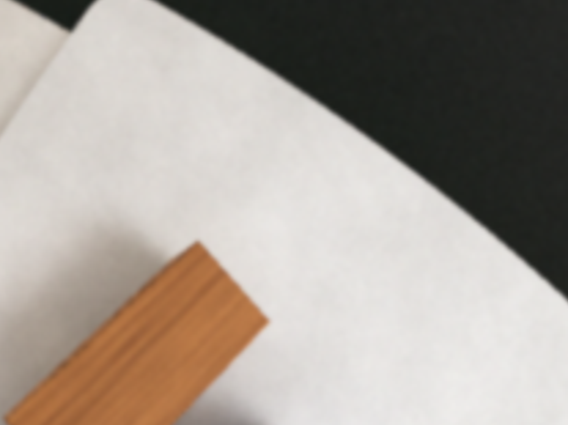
Estimate how far pixel x=78, y=135 lies from the block at x=138, y=371 in the physical scene. Give it in cm. No need to be exact. Leave out the unit.

8

What is the Euclidean distance between pixel x=9, y=209 and pixel x=391, y=207, in cm? No need to be exact. Leave out the unit.

14

How far is pixel x=423, y=398 from pixel x=547, y=47, in cm? No need to be exact. Leave out the unit.

40

camera distance: pixel x=78, y=135 less than the block at x=138, y=371?

no

I'd like the distance from the camera to pixel x=336, y=80. Give it in cm. No need to be exact. Leave out the unit.

69

In this photo, does pixel x=391, y=207 lie less than 60 cm from the point the shot was taken from?

yes

From the camera, how far is pixel x=547, y=47, in cm? No need to be exact. Leave out the unit.

53

How far into the scene is pixel x=423, y=398, counting from the camera, in cm? No need to be exact. Leave out the unit.

24

